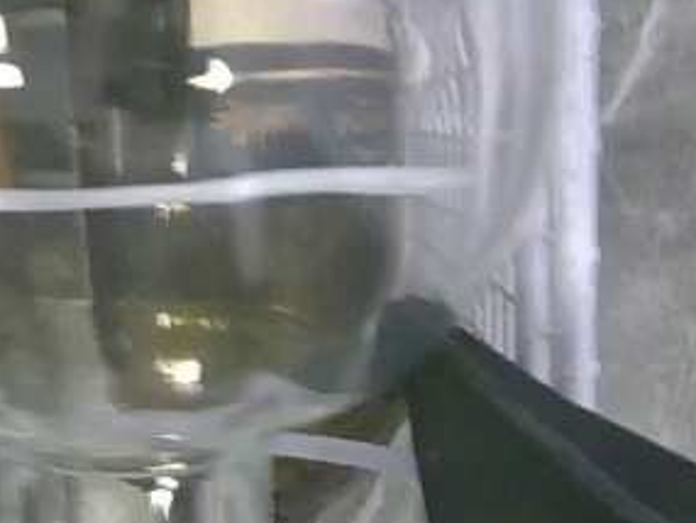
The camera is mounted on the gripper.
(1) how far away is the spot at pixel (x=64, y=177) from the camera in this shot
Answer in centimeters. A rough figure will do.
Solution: Seen from the camera, the spot at pixel (x=64, y=177) lies at a depth of 10 cm.
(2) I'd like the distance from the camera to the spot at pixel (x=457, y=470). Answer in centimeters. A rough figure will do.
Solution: In camera coordinates, the spot at pixel (x=457, y=470) has a depth of 13 cm.
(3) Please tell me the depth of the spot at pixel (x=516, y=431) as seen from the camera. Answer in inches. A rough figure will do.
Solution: The spot at pixel (x=516, y=431) lies at roughly 4 in from the camera.
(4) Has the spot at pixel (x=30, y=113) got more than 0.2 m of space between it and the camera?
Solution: no
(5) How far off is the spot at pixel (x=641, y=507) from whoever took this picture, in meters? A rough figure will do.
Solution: From where the picture was taken, the spot at pixel (x=641, y=507) is about 0.09 m away.
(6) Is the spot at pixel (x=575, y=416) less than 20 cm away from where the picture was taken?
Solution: yes
